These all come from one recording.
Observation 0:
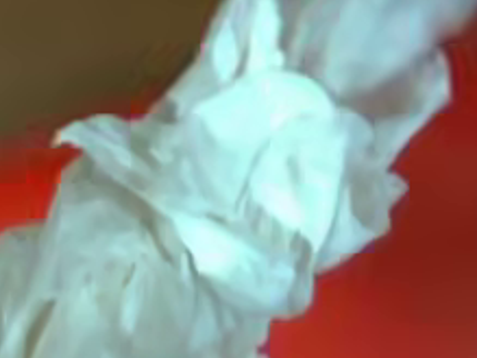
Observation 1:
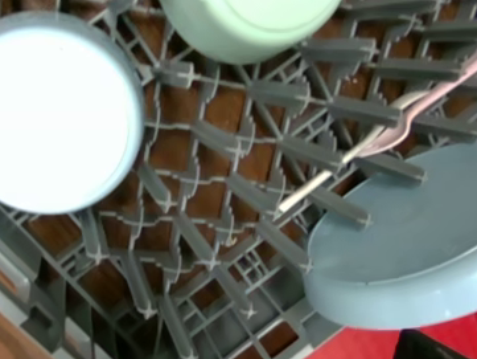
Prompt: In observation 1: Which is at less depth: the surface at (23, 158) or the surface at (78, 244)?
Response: the surface at (23, 158)

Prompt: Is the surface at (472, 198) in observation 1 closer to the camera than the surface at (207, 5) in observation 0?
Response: no

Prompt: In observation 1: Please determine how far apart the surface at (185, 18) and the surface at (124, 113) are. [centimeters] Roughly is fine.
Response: 7 centimetres

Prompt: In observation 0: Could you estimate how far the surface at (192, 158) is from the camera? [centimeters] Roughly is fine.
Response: 10 centimetres

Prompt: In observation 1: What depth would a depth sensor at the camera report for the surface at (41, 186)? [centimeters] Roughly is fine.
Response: 22 centimetres

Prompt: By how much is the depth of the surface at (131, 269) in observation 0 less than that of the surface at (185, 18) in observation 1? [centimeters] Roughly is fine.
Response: 17 centimetres

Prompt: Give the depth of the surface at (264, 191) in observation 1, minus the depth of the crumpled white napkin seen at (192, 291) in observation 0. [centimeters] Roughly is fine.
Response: 28 centimetres

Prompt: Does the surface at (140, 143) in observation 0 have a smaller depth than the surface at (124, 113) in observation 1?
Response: yes

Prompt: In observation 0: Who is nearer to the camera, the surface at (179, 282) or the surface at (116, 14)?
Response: the surface at (179, 282)

